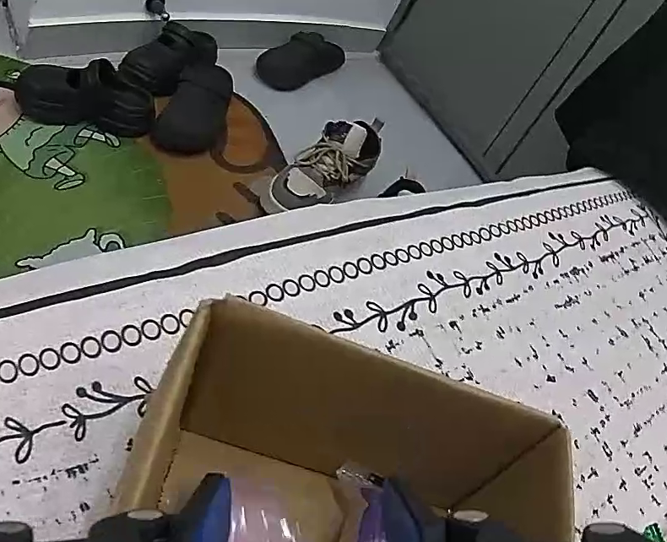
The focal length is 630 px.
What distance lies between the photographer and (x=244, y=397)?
25.4 cm

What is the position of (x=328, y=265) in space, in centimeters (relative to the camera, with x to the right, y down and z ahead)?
(-0.3, -0.3, 36.9)

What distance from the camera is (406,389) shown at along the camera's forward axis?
0.23 meters

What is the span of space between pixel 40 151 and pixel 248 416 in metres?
0.86

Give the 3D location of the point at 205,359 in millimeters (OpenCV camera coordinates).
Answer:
(-50, 34, 242)

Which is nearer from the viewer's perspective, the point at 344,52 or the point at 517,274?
the point at 517,274

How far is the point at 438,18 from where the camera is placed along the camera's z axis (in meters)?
1.45

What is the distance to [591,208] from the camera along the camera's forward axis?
53.3cm

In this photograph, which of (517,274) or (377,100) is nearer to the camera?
(517,274)

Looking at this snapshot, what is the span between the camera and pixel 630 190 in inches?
23.43

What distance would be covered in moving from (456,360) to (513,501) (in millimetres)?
134

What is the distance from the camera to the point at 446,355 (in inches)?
14.46

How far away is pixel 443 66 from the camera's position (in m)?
1.47

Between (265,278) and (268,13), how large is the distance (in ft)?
3.86

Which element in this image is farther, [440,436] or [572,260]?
[572,260]

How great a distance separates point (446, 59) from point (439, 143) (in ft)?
0.72

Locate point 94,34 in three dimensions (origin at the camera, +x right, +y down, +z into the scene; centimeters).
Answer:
(-47.1, -48.6, 113.6)

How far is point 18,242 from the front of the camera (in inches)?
32.31

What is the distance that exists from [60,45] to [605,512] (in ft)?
3.96

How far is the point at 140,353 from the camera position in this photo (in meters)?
0.29

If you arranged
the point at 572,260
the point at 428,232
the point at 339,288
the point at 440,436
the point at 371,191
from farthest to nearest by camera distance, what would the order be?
the point at 371,191, the point at 572,260, the point at 428,232, the point at 339,288, the point at 440,436

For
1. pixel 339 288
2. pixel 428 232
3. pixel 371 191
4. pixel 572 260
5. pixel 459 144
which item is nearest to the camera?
pixel 339 288

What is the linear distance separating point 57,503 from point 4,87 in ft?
3.34
